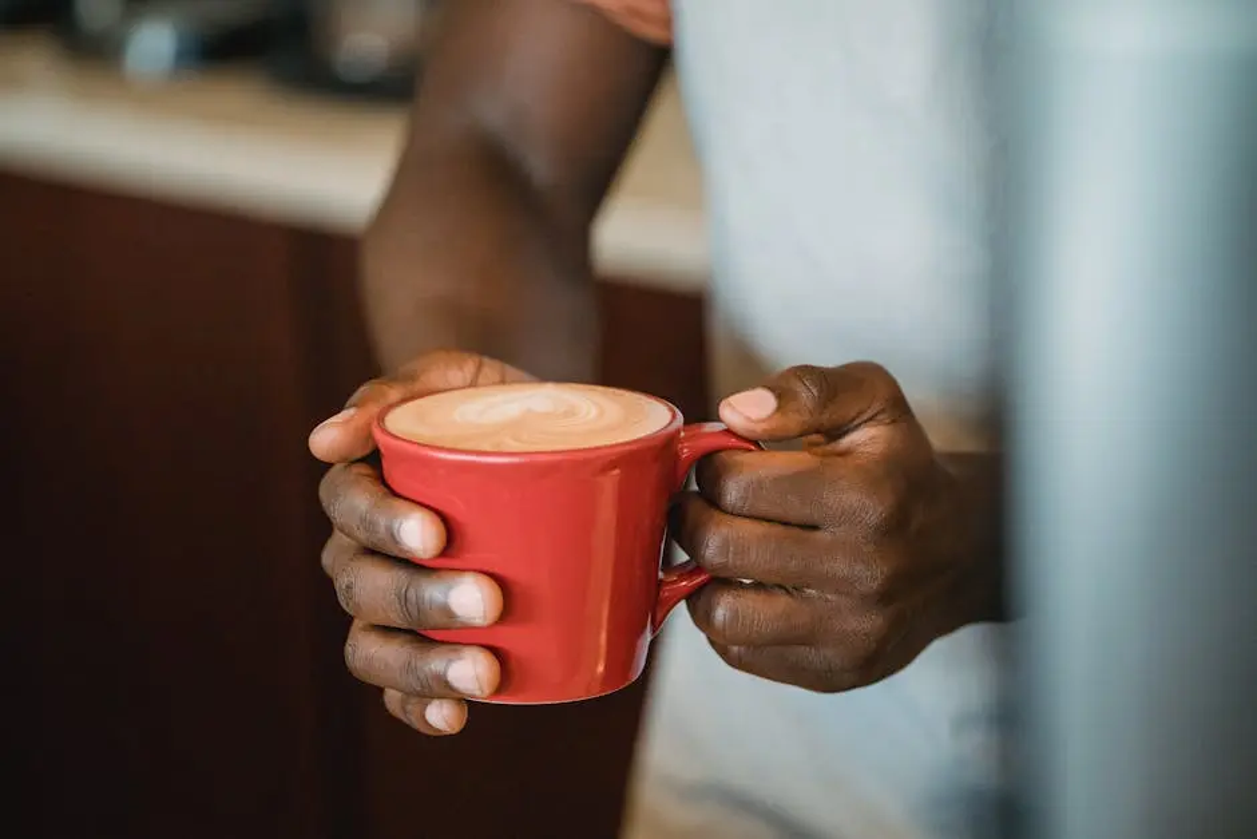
**How big is the coffee in mug near <528, 418> along its longest side? In inches, please.**
3.3 inches.

**Jaw opening for the red ceramic mug near <562, 549>? In inches, please.**
3.8 inches.

**depth of the coffee in mug near <528, 418>
In inches, please.**
25.8 inches.

